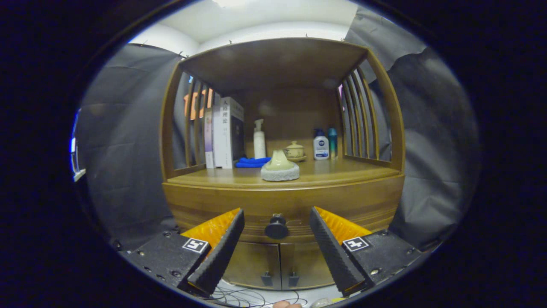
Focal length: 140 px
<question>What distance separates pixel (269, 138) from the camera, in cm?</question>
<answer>57.0</answer>
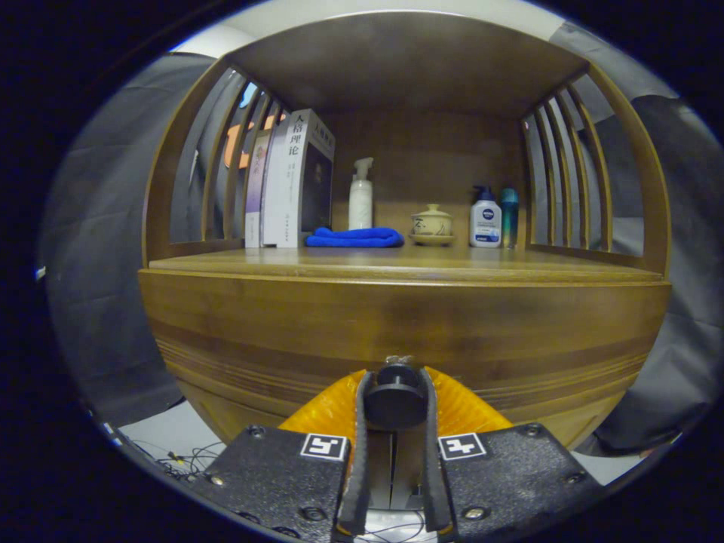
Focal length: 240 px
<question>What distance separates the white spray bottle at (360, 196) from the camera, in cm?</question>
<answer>42.9</answer>
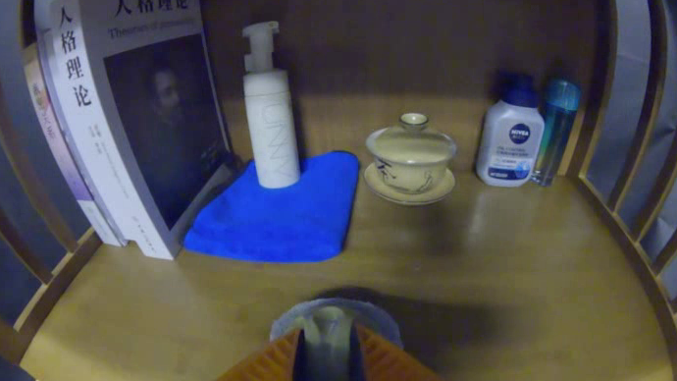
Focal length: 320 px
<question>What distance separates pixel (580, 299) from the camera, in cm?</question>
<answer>17.4</answer>
